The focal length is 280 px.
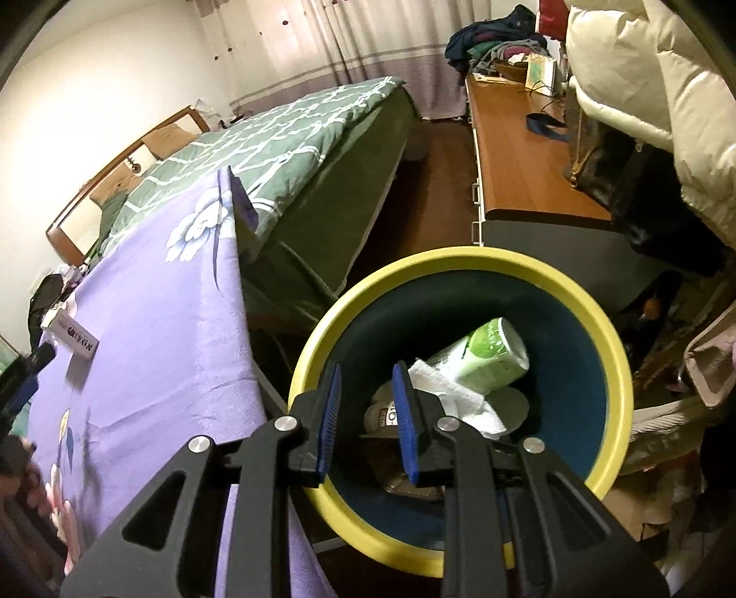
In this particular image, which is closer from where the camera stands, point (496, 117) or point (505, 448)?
point (505, 448)

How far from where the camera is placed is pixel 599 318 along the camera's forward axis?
14.8 cm

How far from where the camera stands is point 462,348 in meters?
0.24

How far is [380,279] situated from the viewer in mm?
223

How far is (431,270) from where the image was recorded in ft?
0.74

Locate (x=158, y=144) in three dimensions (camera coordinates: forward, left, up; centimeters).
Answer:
(171.1, 182.4, 138.0)

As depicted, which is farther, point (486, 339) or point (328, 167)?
point (328, 167)

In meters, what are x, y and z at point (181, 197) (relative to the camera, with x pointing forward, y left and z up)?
(0.347, 0.283, 0.160)

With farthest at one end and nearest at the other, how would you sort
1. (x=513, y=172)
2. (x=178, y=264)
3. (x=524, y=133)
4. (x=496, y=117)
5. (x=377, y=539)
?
(x=496, y=117) > (x=524, y=133) > (x=513, y=172) > (x=178, y=264) > (x=377, y=539)

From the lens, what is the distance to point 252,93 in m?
2.36

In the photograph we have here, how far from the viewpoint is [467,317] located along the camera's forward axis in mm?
243

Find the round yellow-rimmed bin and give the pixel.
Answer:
(617, 368)

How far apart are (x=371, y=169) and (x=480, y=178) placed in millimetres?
622

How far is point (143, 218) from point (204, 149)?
3.223 ft

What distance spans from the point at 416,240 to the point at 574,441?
1.24 m

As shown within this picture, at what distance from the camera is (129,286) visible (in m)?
0.27

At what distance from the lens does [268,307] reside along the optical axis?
0.66m

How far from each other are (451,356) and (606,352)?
0.14 metres

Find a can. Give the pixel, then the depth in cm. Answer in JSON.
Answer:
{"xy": [492, 359], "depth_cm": 20.9}
